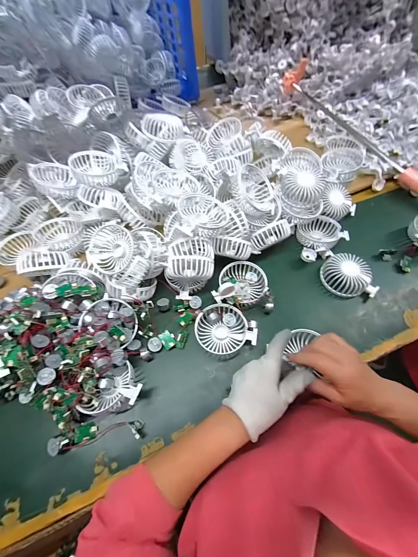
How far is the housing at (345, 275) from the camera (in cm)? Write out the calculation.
Edges: (319, 275), (372, 275)
True size: about 10.3 cm
Size in pixels = 372 - 319 = 53 px
Focal length: about 230 px
Depth = focal length * true size / size in pixels = 230 * 10.3 / 53 = 44.7 cm
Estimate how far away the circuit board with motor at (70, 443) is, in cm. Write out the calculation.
Edges: (46, 445), (144, 424)
True size: about 14.7 cm
Size in pixels = sqrt((144 - 46)^2 + (445 - 424)^2) = 100 px
Depth = focal length * true size / size in pixels = 230 * 14.7 / 100 = 33.8 cm
